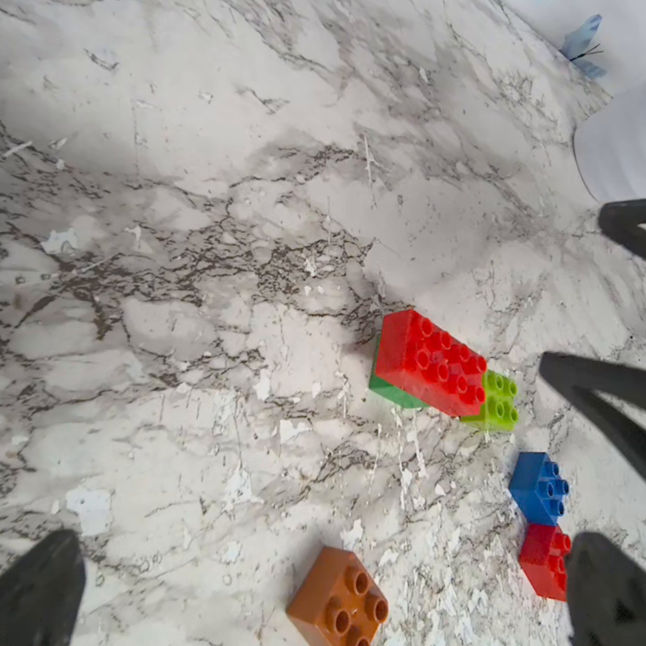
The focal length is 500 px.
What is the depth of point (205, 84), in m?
0.250
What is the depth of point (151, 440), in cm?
19.3
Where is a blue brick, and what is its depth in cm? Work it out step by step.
Location: (539, 489)
Endpoints: (531, 522), (546, 455)
Size in the image = sqrt((546 - 531)**2 + (522 - 455)**2) = 69 px
True size ~ 4.4 cm
Distance from the camera = focal length * true size / size in the image = 500 * 4.4 / 69 = 31.9 cm
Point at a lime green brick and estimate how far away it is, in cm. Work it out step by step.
Location: (494, 424)
Endpoints: (485, 428), (510, 379)
Size in the image = sqrt((510 - 485)**2 + (428 - 379)**2) = 55 px
True size ~ 3.5 cm
Distance from the camera = focal length * true size / size in the image = 500 * 3.5 / 55 = 31.8 cm
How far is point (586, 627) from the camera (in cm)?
8.6
